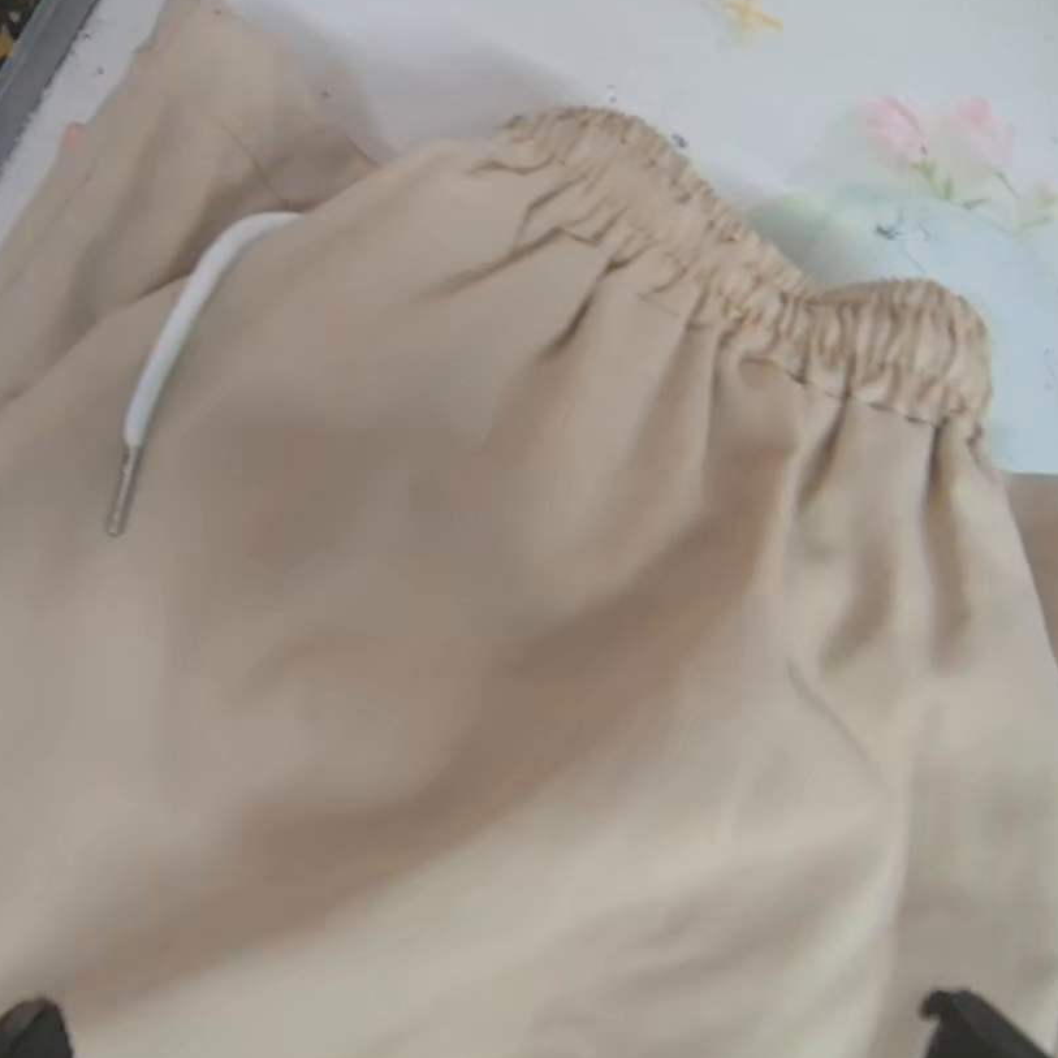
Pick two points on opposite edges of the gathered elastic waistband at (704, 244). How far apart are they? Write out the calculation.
True span ≈ 13.8 cm
Endpoints: (500, 135), (988, 395)
Span in pixels = √((988 − 500)² + (395 − 135)²) = 553 px
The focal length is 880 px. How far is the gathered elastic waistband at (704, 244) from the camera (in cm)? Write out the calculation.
Distance = focal length × true span ÷ span in pixels = 880 × 13.8 ÷ 553 = 22.0 cm
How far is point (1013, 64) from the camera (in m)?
0.34
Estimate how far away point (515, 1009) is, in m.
0.17
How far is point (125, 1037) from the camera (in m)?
0.17
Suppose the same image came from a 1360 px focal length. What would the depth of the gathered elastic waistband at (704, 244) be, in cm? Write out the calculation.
Distance = focal length × true span ÷ span in pixels = 1360 × 13.8 ÷ 553 = 33.9 cm
